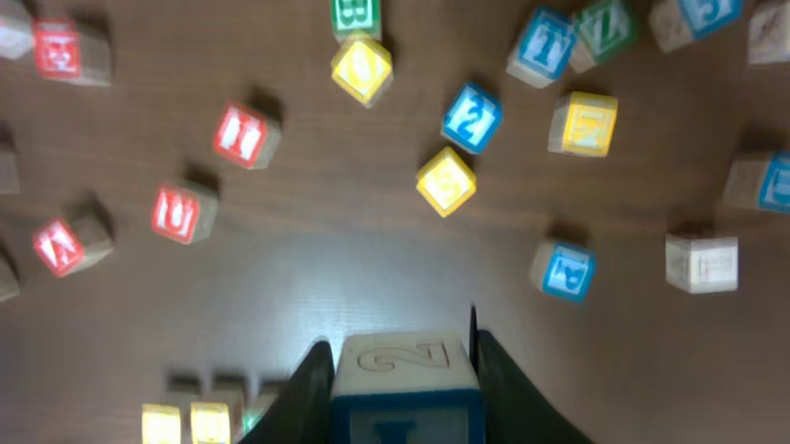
With only the camera's flash as light, would the block seen at (407, 398) receive more flash light than the yellow-faced cube seen at (446, 176)?
Answer: yes
If someone viewed this photo upside down, would the block seen at (407, 398) look lower than the yellow-faced cube seen at (446, 176) to them?
Answer: no
For an observer way out past the yellow-faced cube seen at (446, 176) and the block seen at (407, 398), facing the camera, which would be the background object, the yellow-faced cube seen at (446, 176) or the block seen at (407, 398)?
Answer: the block
If the photo is cropped starting at the lower edge, would the yellow-topped cube seen at (363, 59) be removed before the block seen at (407, 398)?
Answer: no
